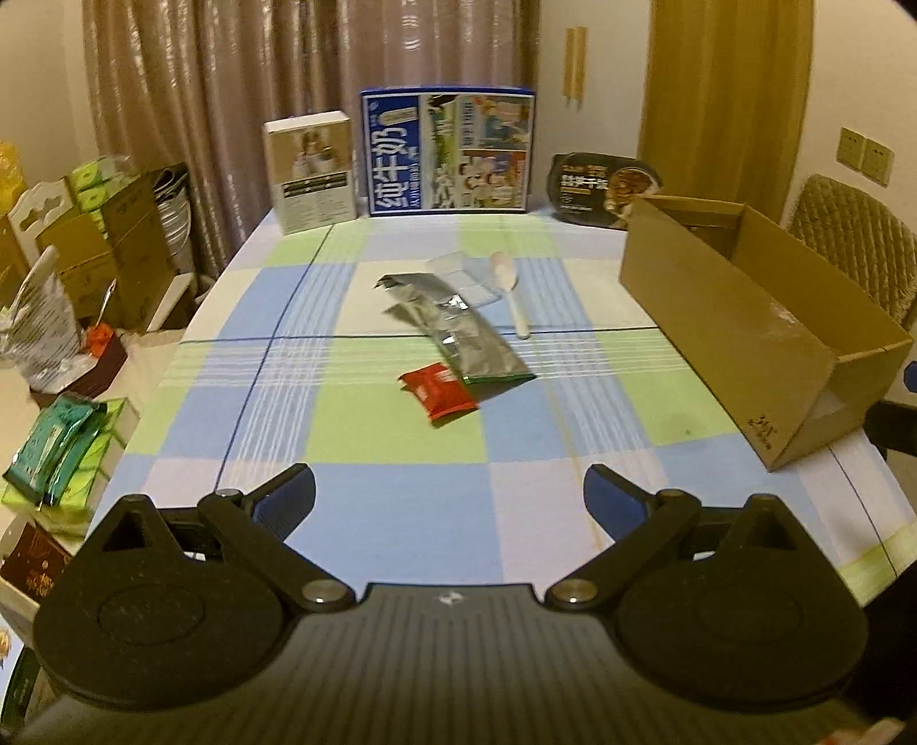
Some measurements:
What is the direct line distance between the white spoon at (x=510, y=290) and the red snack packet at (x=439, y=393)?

approx. 21.3 cm

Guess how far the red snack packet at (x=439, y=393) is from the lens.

approx. 36.1 cm

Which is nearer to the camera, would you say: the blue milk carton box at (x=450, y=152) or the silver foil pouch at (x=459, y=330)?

the silver foil pouch

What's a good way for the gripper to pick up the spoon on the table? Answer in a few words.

Pinch it across the thin handle.

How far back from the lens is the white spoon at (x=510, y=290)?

approx. 51.9 cm

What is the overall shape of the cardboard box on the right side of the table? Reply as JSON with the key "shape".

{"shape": "rectangular"}

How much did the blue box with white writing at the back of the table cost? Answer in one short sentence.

I can't tell its price from the photo.

